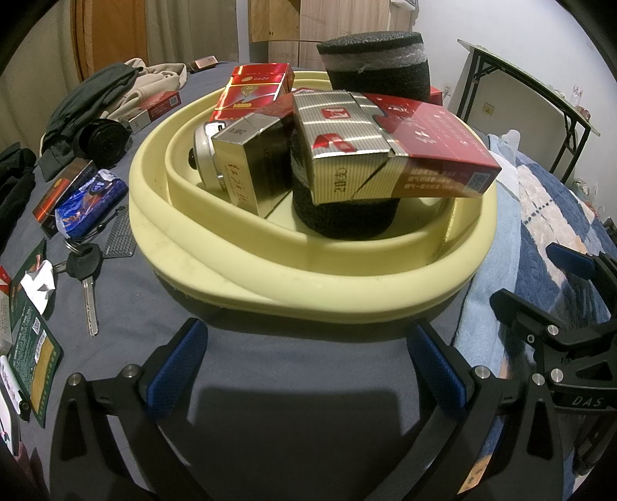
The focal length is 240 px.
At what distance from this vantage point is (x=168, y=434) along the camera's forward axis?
0.240 feet

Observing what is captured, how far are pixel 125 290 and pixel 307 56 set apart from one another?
199.7 centimetres

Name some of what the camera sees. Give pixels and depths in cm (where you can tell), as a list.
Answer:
- folding table (515,76)
- blue packet (89,204)
- pale yellow basin (309,293): 7.6 cm

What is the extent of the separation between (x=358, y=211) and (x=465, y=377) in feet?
0.279

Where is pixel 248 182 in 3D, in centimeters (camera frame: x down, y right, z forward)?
(-3.6, -2.7, 11.1)

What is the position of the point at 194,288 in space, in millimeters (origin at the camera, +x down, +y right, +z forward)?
(12, -40, 81)

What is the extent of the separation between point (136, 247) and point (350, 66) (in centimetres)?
16.8

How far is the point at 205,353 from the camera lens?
0.099 metres

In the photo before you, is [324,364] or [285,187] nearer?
[324,364]

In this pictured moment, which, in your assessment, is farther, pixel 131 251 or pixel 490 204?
pixel 131 251

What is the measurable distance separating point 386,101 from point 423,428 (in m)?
0.149

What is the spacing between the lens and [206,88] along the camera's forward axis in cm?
28.4

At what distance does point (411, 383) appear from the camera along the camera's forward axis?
0.092 meters

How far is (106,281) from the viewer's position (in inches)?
4.54

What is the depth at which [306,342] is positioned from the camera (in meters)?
0.103

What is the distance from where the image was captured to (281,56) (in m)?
1.473

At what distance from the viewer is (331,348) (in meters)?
0.102

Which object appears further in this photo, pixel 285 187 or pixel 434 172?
pixel 285 187
